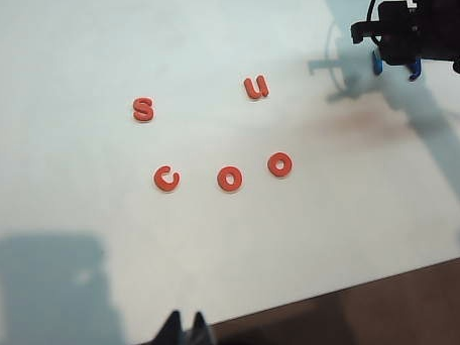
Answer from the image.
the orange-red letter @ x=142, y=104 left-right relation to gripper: left
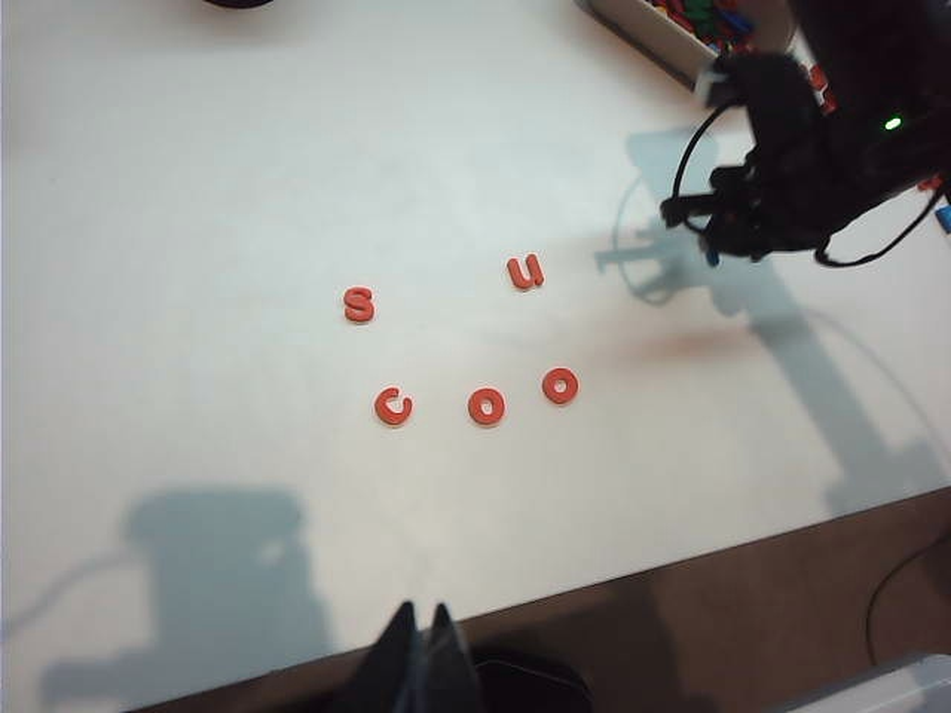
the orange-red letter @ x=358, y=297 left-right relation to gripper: left
